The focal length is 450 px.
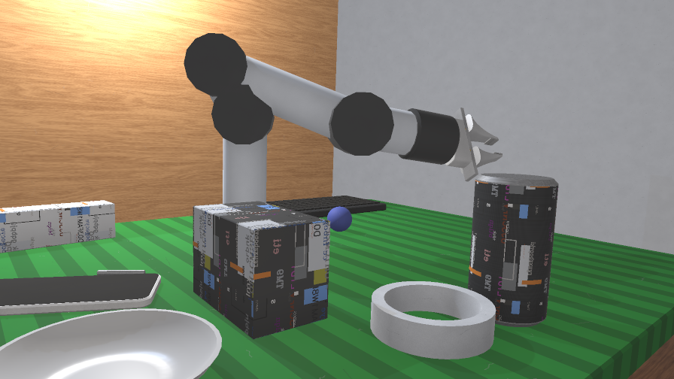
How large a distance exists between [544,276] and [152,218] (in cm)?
77.8

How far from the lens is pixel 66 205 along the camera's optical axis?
23.21 inches

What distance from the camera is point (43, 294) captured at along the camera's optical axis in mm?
384

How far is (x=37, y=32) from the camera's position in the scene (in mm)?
758

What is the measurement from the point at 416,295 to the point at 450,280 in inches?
4.08

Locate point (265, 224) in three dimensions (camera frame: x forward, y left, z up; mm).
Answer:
(338, 54, -26)

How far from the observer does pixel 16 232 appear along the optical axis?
1.772 feet

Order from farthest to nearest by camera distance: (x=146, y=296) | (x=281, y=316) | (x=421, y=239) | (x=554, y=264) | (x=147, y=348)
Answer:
1. (x=421, y=239)
2. (x=554, y=264)
3. (x=146, y=296)
4. (x=281, y=316)
5. (x=147, y=348)

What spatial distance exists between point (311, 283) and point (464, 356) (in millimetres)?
125

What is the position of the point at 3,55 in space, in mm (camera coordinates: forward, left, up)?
(732, 546, 220)

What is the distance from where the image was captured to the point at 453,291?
15.12 inches

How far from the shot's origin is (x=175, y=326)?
0.31 meters

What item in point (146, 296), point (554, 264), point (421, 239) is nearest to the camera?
point (146, 296)

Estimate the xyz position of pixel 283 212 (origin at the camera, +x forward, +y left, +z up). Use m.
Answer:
(0.393, 0.047, -0.020)

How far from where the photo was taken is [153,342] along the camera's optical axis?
303 mm

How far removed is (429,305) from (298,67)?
83.7 centimetres

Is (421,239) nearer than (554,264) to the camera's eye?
No

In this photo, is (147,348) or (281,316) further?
(281,316)

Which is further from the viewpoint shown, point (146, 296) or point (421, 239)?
point (421, 239)

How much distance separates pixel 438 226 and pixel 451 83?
2209 millimetres

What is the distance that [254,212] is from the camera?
38.8 centimetres

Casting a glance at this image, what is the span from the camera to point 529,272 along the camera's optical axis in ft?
1.18

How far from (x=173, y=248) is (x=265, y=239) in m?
0.30
